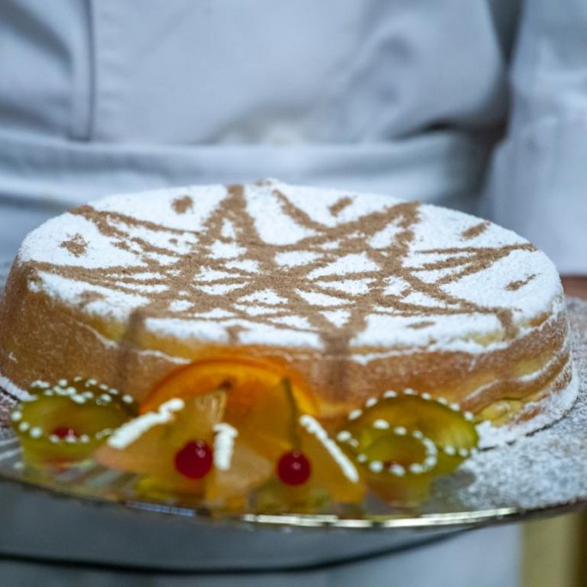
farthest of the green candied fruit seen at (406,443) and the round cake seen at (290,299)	the round cake
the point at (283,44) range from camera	0.86 m
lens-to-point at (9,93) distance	0.84 m
